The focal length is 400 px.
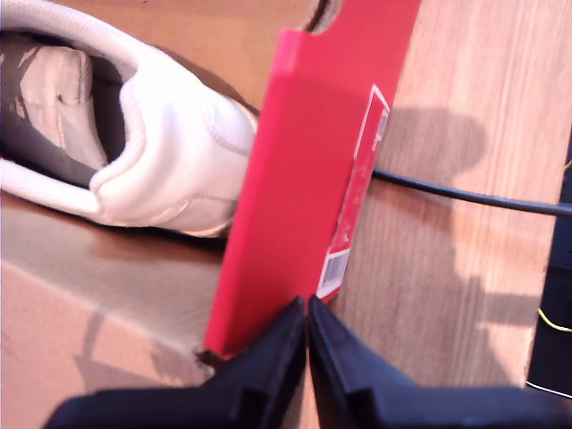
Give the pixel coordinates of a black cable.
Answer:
(466, 196)

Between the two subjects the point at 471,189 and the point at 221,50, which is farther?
the point at 221,50

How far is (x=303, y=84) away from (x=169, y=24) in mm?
199

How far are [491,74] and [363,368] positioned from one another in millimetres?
162

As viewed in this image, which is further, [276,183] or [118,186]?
[118,186]

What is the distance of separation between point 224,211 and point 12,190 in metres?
0.077

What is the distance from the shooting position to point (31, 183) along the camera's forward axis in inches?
5.76

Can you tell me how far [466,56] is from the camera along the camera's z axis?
192mm

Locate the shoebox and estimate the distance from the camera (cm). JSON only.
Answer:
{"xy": [295, 179], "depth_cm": 10.1}

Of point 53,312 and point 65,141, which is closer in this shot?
point 53,312

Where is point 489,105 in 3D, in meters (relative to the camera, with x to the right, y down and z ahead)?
(0.089, -0.055, 0.188)

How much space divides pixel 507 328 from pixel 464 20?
0.145 metres

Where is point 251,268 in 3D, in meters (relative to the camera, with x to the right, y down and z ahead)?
(-0.010, 0.010, 0.092)

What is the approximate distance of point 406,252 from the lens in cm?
19.7

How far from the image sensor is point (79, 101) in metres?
0.168

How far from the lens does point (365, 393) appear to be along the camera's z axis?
0.198 ft

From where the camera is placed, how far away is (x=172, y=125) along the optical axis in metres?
0.131

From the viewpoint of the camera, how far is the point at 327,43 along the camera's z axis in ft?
0.317

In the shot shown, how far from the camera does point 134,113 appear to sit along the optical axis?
0.414 ft
